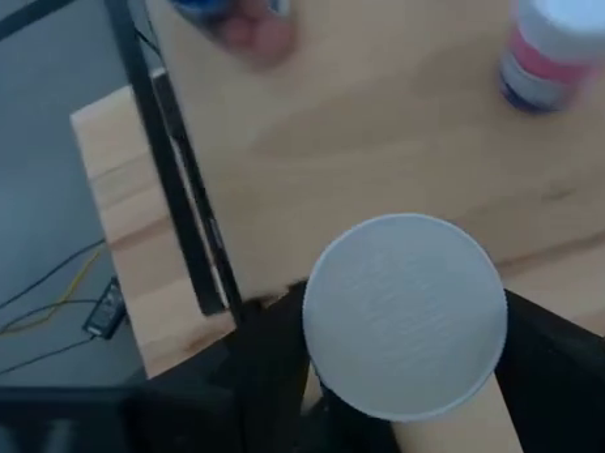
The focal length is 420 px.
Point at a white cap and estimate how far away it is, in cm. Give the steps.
Position in the image: (404, 317)
Edge pixels: (405, 214), (405, 422)
Apparent span = 422 - 214 = 208 px
Real span: about 4.2 cm
Depth = focal length * real span / apparent span = 420 * 4.2 / 208 = 8.5 cm
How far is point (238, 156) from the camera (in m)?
0.223
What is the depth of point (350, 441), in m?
0.332
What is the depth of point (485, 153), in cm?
19.6
